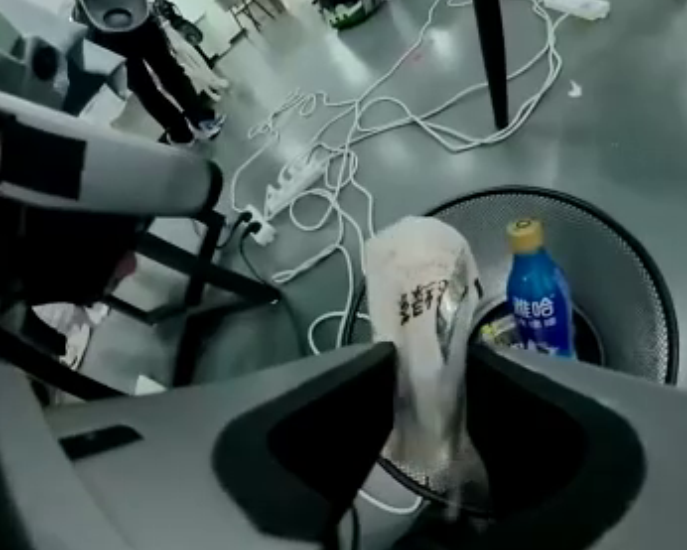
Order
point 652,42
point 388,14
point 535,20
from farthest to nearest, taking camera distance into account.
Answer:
1. point 388,14
2. point 535,20
3. point 652,42

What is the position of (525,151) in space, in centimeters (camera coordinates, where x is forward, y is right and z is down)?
(47.6, 35.2, -23.3)

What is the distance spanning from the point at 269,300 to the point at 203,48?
548.5cm

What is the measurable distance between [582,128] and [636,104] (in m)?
0.14

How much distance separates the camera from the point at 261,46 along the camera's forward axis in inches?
108.28

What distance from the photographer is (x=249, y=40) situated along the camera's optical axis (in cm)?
361.0

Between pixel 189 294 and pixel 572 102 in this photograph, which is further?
pixel 189 294

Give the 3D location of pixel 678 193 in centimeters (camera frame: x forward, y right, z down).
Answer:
(27.1, 51.6, -9.5)

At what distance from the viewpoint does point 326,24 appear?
1775 millimetres

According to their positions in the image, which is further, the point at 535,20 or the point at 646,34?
the point at 535,20

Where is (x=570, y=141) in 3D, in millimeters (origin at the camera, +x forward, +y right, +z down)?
(417, 425, -238)

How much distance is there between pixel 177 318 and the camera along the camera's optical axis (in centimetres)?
94.1

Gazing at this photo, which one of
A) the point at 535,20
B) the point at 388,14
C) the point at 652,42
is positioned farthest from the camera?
the point at 388,14

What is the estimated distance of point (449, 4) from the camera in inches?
36.17

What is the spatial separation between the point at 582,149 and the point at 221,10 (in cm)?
621.0

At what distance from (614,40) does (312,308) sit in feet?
3.32

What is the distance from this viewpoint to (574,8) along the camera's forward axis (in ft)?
1.53

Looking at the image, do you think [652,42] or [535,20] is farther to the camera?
[535,20]

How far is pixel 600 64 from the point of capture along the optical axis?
15.95 inches

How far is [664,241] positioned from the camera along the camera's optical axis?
0.28m

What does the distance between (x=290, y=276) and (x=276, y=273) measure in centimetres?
5.2

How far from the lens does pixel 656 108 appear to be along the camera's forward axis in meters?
0.31

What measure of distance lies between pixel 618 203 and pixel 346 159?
0.68m
